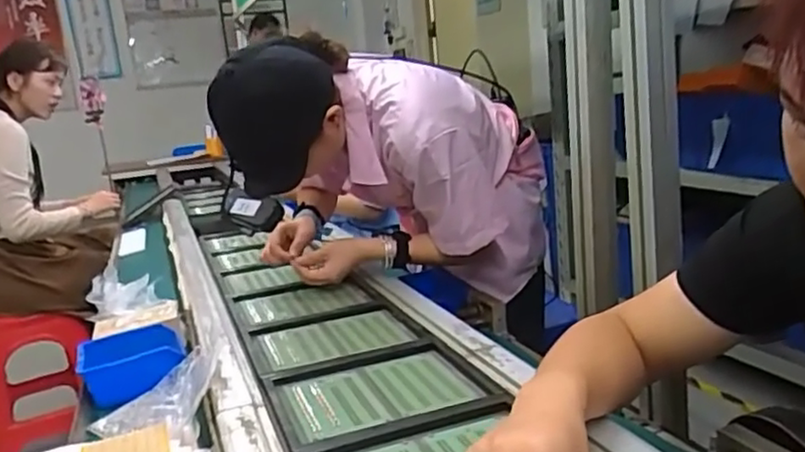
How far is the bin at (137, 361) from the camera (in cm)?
93.8
